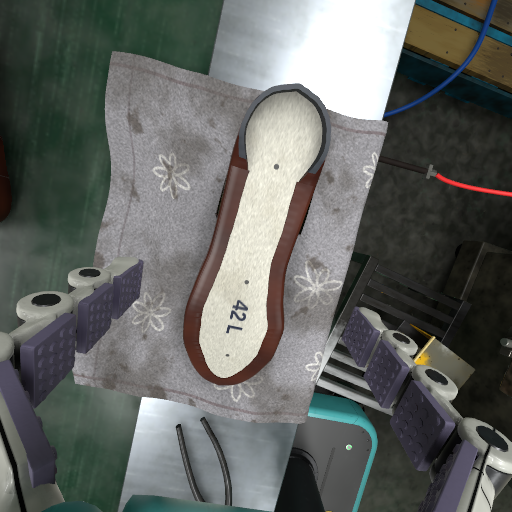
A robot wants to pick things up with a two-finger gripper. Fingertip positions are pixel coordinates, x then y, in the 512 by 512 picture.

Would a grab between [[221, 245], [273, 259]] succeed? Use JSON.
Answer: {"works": false, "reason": "too_narrow"}

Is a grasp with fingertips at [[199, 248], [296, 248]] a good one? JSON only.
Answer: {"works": true}

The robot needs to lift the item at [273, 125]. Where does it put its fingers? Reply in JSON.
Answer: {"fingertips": [[194, 268], [286, 281]]}

